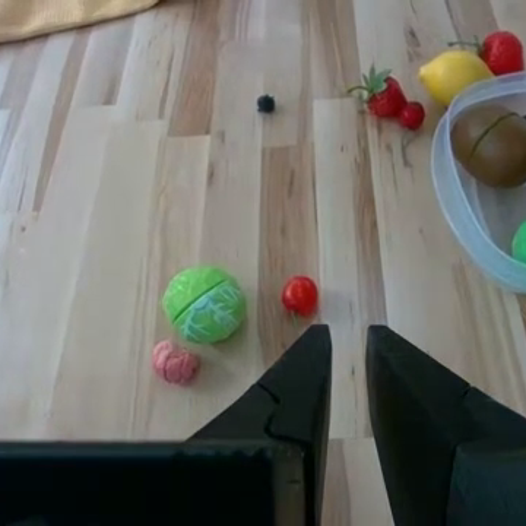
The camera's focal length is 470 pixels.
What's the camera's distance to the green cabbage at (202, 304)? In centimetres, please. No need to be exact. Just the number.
29
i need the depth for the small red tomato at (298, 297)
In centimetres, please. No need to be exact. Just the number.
31
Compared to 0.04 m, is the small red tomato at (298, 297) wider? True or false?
false
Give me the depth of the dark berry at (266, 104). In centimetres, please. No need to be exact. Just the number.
40
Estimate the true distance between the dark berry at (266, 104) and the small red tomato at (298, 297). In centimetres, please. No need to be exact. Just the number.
18
